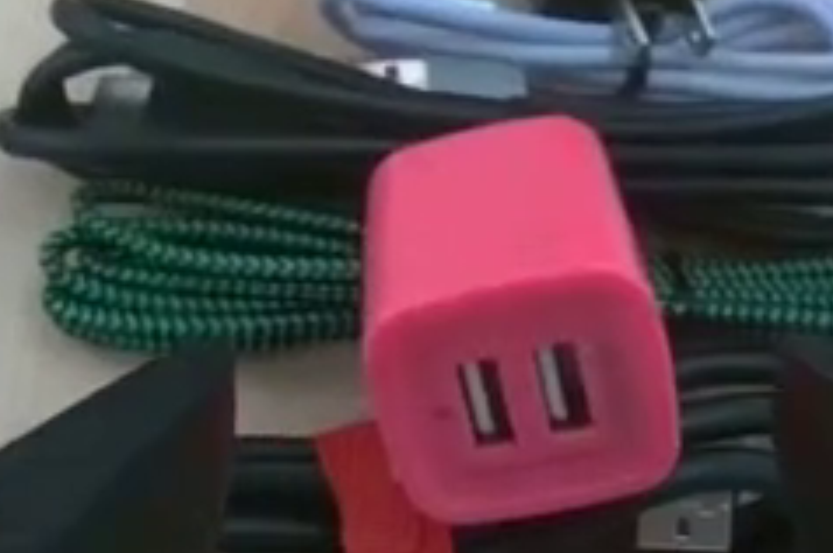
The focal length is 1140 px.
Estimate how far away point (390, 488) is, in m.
0.144
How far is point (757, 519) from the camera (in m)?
0.151
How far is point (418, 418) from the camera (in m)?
0.127
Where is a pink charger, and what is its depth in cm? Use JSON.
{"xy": [495, 313], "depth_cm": 12.2}
